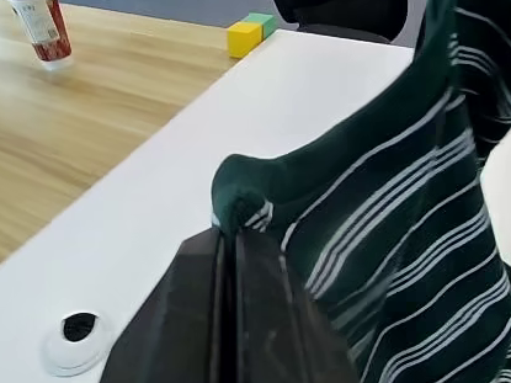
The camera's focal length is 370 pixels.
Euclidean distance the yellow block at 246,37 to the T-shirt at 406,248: 58.5 centimetres
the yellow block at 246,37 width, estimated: 6.1 centimetres
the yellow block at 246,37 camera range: 64.0 centimetres
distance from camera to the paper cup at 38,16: 59.6 centimetres
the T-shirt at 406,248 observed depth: 13.5 centimetres
